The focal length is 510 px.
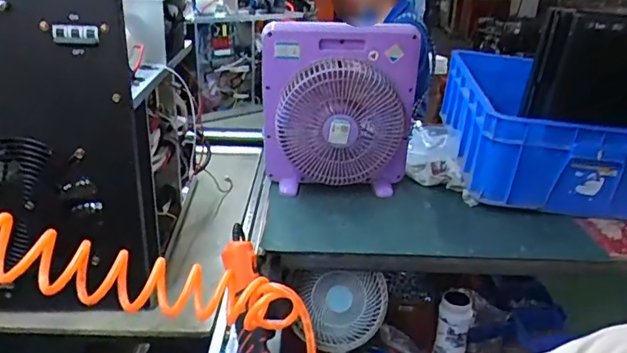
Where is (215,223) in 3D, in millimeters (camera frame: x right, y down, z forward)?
(-202, 96, 1046)

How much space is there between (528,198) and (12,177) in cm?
90.0

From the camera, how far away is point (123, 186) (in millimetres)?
685

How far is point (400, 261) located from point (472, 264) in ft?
0.421

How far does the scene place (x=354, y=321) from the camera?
3.352 ft

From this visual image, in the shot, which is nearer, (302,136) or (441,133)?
(302,136)

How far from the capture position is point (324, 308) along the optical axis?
100.4cm

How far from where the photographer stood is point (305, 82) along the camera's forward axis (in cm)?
95.2

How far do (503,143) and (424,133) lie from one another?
0.291 meters

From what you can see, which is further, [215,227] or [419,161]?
[419,161]

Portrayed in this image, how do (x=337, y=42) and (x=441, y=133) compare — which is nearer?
(x=337, y=42)

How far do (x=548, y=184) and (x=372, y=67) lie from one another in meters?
0.421

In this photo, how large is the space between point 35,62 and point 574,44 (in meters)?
0.859

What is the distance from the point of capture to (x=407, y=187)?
1.130m

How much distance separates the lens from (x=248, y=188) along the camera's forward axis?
1.134 m

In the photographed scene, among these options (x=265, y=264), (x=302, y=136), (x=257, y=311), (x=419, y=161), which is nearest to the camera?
(x=257, y=311)

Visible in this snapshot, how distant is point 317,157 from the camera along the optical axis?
3.372 ft

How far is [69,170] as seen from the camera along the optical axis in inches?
26.07

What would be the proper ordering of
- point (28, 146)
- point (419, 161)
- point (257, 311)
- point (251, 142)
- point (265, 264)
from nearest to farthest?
point (257, 311), point (28, 146), point (265, 264), point (419, 161), point (251, 142)

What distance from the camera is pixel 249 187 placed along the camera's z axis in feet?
3.726

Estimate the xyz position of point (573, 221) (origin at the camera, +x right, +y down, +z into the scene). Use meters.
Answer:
(0.519, 0.089, 1.012)

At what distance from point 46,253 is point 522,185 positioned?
0.850 metres

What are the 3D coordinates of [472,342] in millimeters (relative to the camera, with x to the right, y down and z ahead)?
(384, 401, 1222)
